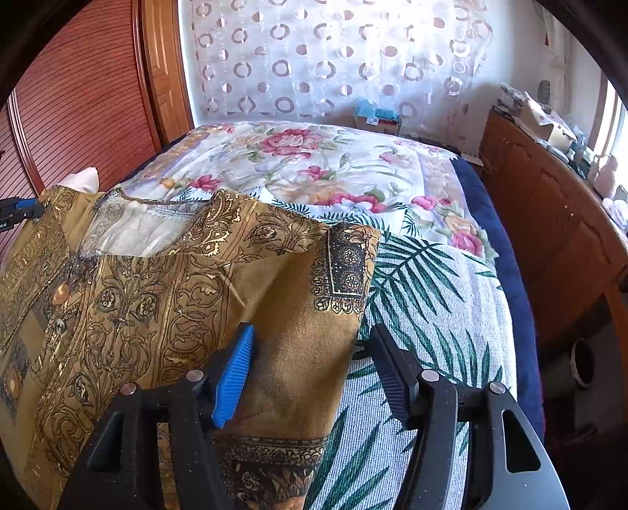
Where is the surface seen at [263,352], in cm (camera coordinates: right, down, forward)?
(-2.1, 3.4, 10.4)

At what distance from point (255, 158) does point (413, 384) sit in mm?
787

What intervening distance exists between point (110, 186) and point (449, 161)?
1353 millimetres

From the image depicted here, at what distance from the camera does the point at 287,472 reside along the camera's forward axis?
76mm

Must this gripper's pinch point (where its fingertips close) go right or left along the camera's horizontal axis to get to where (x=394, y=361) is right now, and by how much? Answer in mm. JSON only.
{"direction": "right", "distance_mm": 28}

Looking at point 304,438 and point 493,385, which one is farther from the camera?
point 304,438

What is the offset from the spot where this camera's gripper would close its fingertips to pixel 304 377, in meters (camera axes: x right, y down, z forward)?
(-0.005, 0.005, -0.034)

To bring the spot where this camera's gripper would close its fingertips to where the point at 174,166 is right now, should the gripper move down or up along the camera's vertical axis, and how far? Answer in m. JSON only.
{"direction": "up", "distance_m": 0.401}

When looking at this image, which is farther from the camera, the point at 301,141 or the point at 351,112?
the point at 351,112

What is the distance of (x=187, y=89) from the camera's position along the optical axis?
1.455 meters

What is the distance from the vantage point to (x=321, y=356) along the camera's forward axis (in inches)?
3.94

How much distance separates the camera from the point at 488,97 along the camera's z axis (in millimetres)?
1064

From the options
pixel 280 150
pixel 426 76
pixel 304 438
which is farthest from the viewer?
pixel 426 76

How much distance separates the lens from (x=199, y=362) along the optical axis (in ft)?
0.383

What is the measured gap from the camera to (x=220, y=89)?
4.756 feet

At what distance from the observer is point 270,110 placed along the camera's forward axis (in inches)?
60.86

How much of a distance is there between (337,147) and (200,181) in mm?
470

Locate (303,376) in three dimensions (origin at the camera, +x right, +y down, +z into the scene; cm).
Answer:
(-0.4, 4.1, 9.6)

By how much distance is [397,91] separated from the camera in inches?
50.25

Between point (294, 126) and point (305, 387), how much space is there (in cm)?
110.2

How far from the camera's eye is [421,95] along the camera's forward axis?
48.62 inches

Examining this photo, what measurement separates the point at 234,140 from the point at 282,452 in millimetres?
1026

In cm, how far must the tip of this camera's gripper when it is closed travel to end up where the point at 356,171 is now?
63.6

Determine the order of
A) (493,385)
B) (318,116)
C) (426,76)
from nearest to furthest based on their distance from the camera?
(493,385) < (426,76) < (318,116)

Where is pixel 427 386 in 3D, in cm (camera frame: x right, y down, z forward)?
(3.6, 3.6, 6.9)

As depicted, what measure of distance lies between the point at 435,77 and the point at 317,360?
1.837 meters

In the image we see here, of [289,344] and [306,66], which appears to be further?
[306,66]
